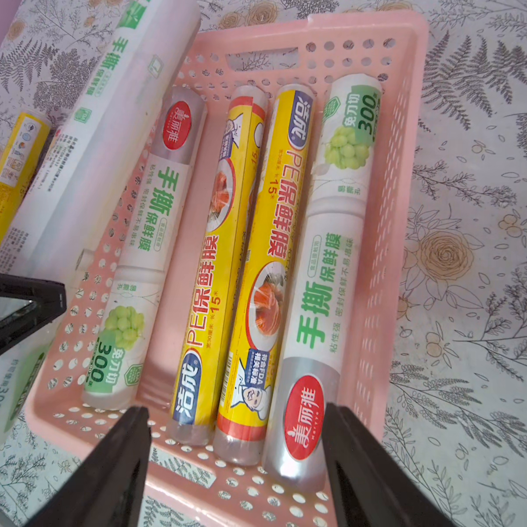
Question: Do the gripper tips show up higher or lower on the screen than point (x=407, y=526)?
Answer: higher

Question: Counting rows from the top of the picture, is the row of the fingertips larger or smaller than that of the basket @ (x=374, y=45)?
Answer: larger

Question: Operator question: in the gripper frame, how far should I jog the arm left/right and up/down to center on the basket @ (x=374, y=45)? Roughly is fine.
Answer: right: 11 centimetres, then up: 12 centimetres

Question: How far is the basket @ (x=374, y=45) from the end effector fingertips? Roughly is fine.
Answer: 27 centimetres

